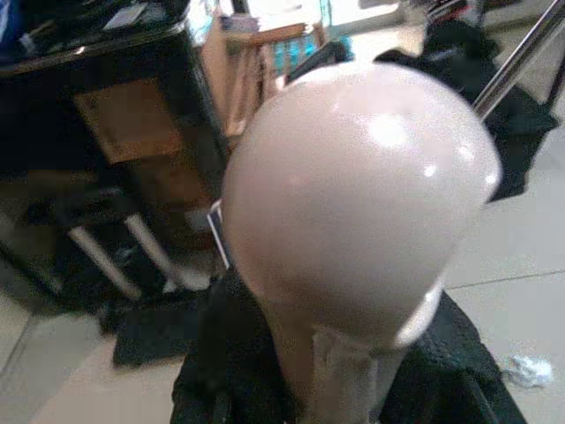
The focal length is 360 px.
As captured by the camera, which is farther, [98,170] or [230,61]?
[230,61]

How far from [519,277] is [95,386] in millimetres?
1069

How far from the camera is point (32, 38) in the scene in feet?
2.08

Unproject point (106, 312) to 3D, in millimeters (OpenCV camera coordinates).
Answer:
(-459, 258, 923)

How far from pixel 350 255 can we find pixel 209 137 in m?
0.68

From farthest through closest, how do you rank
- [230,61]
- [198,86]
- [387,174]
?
[230,61] → [198,86] → [387,174]

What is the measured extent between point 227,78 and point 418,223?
1.00 meters

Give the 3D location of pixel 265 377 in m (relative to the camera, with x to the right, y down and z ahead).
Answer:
(-0.003, 0.028, 0.061)

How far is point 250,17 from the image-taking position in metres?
1.25

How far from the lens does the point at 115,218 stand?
753 millimetres

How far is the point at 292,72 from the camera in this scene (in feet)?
2.77

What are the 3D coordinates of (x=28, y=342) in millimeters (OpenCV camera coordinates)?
(-720, 366, 1009)

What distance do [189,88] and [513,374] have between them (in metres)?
0.84

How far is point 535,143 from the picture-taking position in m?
0.94

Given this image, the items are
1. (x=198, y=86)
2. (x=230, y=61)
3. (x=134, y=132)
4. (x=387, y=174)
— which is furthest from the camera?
(x=230, y=61)

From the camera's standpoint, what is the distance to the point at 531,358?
757 mm

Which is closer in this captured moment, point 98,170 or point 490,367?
point 490,367

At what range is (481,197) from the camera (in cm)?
6.0

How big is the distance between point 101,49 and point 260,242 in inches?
24.25

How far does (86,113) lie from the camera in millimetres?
740

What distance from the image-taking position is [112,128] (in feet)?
2.54

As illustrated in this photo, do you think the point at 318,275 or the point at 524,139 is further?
the point at 524,139

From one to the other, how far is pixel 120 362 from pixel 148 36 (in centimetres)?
73.3
